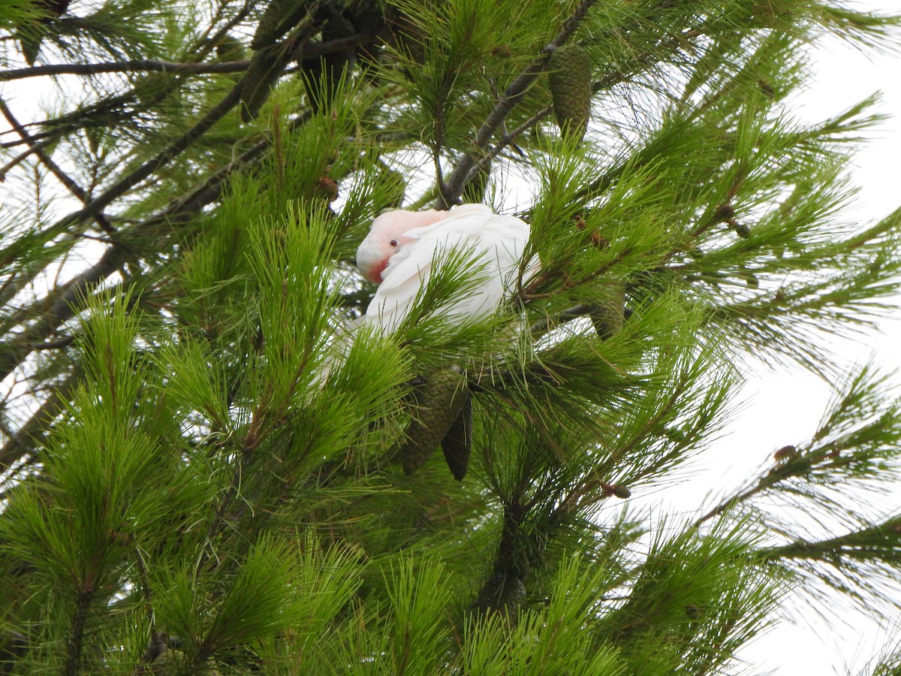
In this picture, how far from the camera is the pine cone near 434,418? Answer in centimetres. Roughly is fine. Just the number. 133
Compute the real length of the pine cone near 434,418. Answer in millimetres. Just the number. 95
